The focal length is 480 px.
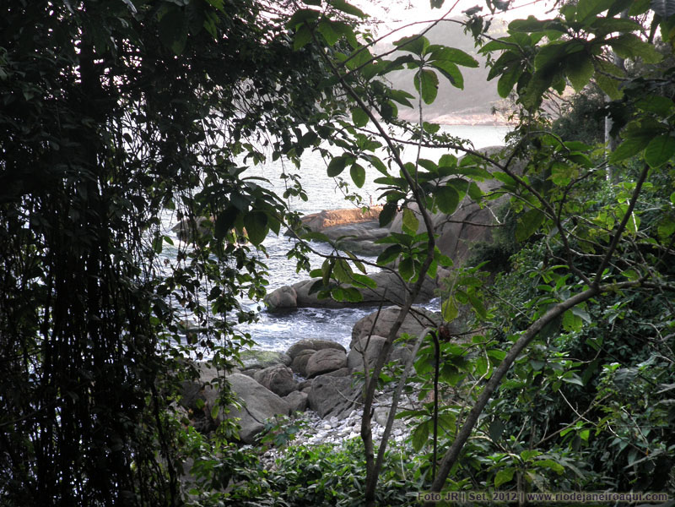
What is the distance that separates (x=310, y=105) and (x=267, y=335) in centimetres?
737

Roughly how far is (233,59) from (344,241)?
3.86 feet

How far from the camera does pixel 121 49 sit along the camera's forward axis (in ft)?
5.73

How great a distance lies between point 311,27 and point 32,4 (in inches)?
24.6

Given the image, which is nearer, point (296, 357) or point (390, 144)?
point (390, 144)

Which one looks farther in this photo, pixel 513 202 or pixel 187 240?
pixel 187 240

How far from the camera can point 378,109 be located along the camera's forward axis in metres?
1.81

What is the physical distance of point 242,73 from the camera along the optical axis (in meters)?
1.99

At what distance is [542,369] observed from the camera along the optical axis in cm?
162

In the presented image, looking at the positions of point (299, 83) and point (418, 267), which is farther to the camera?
point (299, 83)

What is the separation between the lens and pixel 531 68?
1.09m

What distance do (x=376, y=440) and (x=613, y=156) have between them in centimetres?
468

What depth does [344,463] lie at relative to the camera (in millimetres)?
2650

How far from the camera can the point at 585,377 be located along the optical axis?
66.8 inches

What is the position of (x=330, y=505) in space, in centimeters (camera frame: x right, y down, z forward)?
(-3, 112, 213)

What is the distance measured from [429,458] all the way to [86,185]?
4.86 feet

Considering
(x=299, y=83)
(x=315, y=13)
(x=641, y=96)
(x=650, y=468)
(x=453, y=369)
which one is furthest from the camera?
(x=299, y=83)

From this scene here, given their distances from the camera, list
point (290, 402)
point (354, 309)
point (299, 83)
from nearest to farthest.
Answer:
1. point (299, 83)
2. point (290, 402)
3. point (354, 309)

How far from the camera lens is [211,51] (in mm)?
1853

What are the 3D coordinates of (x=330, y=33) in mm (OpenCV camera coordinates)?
(-16, -481, 1053)

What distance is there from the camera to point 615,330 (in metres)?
2.90

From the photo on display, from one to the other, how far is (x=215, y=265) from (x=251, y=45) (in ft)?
3.14

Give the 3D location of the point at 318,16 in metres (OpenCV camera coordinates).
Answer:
(-0.04, -0.51, 1.04)
